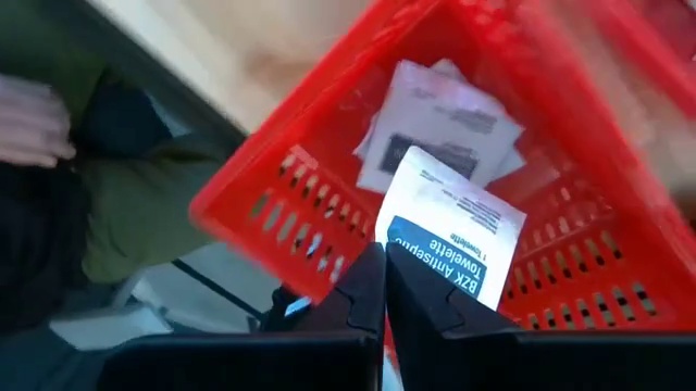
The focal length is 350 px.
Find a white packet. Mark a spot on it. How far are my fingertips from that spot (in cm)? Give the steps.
Where the fingertips would meet: pixel (389, 256), depth ≈ 10.9 cm
White packet: pixel (436, 118), depth ≈ 13.1 cm
Ahead = object depth − fingertip depth = 13.1 − 10.9 = 2.2 cm
Right of the fingertips ≈ 2.0 cm
Down from the fingertips ≈ -4.8 cm
Distance = √(ahead² + right² + down²) = √(2.2² + 2.0² + (-4.8)²) = 5.6 cm
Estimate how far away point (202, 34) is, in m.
0.134
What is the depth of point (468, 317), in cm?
6.1
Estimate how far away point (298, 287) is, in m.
0.126
